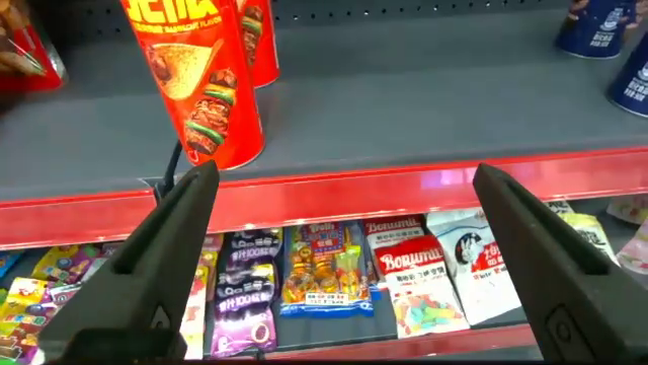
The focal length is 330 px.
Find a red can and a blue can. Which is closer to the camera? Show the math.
Red can: pixel (187, 29), depth ≈ 18.8 cm
Blue can: pixel (599, 19), depth ≈ 34.3 cm
Comparison: 18.8 < 34.3
Answer: red can
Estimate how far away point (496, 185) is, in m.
0.11
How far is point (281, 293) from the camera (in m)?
0.59
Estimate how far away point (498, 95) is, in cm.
32.0
